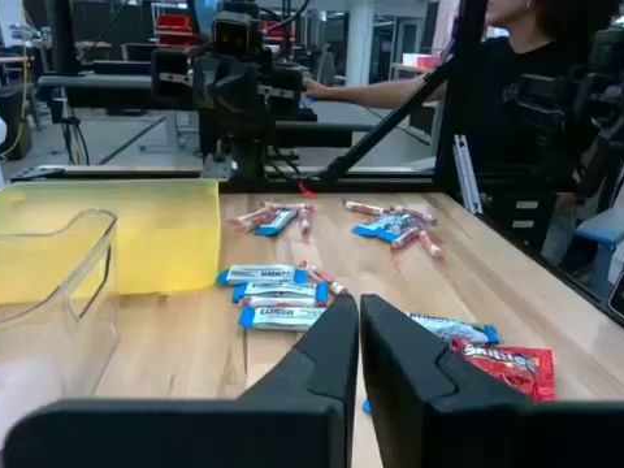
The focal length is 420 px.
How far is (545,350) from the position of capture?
343 millimetres

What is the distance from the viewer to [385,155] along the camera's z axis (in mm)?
968

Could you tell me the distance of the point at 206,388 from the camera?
0.314 meters

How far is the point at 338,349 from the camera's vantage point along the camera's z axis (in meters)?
0.074

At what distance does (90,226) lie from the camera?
359mm

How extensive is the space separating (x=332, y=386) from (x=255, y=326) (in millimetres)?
323

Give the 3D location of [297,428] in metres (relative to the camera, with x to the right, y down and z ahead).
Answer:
(-0.001, 0.016, 0.035)

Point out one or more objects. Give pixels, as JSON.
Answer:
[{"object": "person", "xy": [538, 79]}]

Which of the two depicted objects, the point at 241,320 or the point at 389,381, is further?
the point at 241,320

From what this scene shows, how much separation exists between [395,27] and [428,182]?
404.1 cm

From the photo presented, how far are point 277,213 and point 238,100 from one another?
182mm

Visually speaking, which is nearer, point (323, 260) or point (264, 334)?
point (264, 334)

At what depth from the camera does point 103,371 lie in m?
0.328

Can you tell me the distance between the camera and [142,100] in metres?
1.007

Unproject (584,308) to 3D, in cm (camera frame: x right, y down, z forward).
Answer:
(28.4, 7.8, 42.9)

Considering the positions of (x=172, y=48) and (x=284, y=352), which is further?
(x=172, y=48)

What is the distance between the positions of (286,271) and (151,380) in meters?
0.184

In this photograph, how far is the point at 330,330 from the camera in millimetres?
82
